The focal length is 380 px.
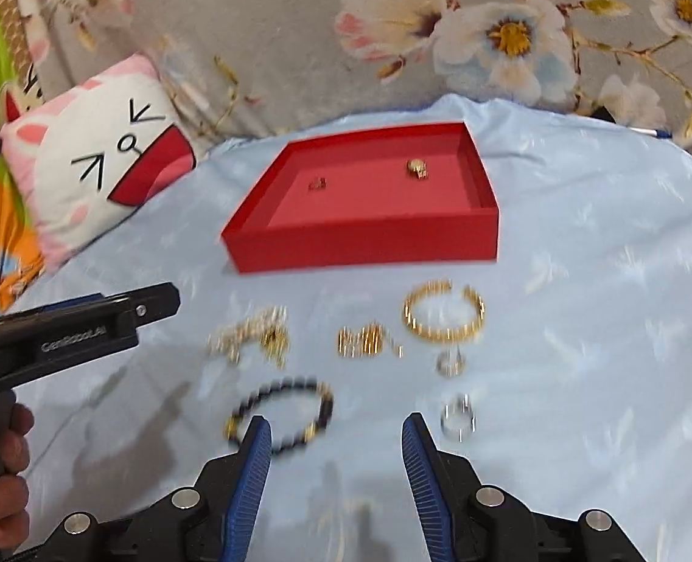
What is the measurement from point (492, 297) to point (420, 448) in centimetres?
19.9

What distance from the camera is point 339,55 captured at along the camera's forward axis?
538 millimetres

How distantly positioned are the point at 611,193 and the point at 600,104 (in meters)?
0.249

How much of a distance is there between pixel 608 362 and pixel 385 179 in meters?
0.331

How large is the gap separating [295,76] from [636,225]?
555 millimetres

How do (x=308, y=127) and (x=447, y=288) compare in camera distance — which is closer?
(x=447, y=288)

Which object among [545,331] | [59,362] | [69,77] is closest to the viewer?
[59,362]

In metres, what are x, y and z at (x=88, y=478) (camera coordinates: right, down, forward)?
(-0.194, 0.141, 0.204)

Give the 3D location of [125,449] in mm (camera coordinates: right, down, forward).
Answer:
(-162, 118, 221)

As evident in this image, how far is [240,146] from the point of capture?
69.2cm

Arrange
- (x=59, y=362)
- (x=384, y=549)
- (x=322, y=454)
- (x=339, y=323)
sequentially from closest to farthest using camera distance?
(x=59, y=362) < (x=384, y=549) < (x=322, y=454) < (x=339, y=323)

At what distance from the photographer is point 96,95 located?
52.7cm

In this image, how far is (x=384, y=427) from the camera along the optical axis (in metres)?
0.205

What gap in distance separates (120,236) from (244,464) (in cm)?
57.5

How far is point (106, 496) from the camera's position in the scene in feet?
0.628

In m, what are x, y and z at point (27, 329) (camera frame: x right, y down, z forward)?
(-0.110, 0.012, 0.095)

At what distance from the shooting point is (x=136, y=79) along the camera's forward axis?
58.1 centimetres

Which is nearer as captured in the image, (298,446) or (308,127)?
(298,446)

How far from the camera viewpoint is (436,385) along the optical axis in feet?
0.725

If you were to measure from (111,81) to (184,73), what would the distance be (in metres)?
0.147

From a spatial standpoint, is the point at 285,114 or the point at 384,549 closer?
the point at 384,549

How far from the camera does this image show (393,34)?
0.489 meters

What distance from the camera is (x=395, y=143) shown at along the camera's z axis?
1.580 feet
